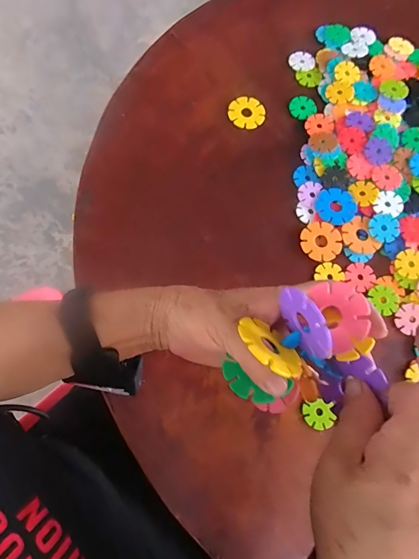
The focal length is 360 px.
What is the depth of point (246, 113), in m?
0.428
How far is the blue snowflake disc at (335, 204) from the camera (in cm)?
39.8
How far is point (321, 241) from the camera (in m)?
0.386
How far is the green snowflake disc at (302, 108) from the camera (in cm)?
43.3
